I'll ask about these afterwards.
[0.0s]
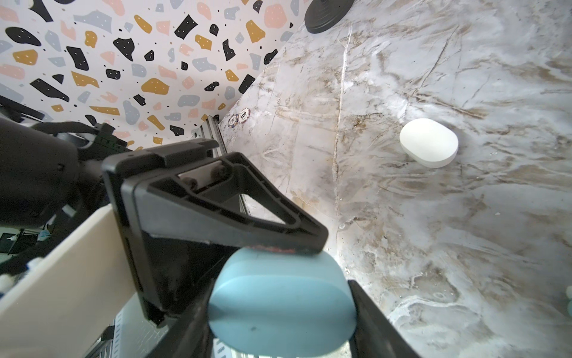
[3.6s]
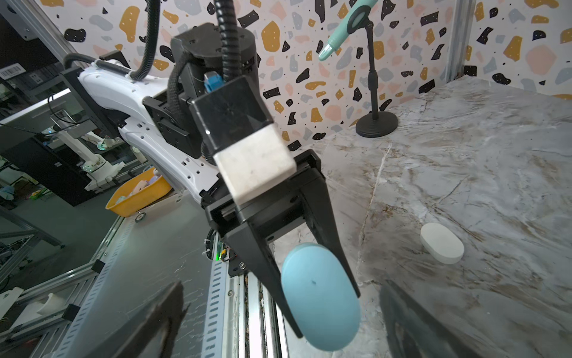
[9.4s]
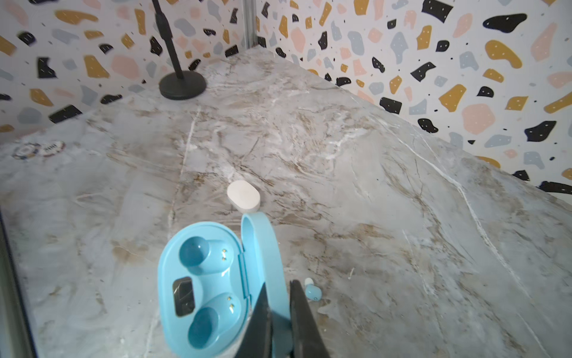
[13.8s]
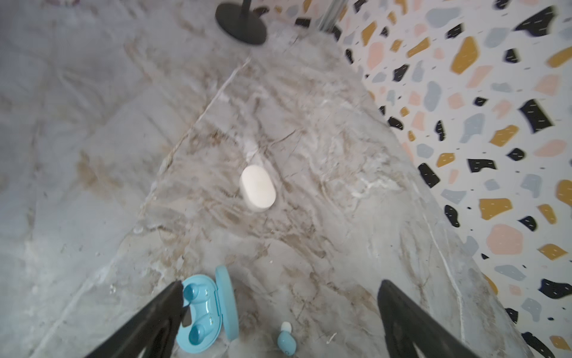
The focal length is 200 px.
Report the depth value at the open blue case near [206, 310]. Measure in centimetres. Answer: 19.0 cm
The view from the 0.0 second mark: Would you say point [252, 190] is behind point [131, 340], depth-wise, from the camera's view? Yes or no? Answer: No
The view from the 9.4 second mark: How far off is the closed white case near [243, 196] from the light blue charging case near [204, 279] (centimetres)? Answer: 22.6 cm
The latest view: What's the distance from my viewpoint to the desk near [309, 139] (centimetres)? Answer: 37.9 cm
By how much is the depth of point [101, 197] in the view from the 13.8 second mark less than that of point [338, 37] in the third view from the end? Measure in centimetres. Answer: 24.5 cm
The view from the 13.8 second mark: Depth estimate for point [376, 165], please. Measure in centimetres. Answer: 43.0 cm
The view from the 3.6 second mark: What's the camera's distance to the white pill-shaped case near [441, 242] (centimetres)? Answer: 30.1 cm
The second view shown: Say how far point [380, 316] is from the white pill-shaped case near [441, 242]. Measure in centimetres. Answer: 13.9 cm
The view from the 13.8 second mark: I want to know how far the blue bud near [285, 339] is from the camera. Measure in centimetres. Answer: 21.1 cm
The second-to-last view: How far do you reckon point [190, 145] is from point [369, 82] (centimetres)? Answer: 48.0 cm
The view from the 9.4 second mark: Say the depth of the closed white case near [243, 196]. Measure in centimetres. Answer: 32.0 cm
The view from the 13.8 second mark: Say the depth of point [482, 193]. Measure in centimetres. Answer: 41.9 cm
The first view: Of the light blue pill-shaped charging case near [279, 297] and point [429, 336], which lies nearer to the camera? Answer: The light blue pill-shaped charging case near [279, 297]
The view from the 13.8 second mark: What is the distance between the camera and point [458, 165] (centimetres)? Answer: 44.4 cm
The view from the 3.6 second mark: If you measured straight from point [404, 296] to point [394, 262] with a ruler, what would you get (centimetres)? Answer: 29.6 cm
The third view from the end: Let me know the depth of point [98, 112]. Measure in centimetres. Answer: 33.4 cm
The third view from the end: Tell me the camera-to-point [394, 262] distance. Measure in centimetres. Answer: 32.8 cm
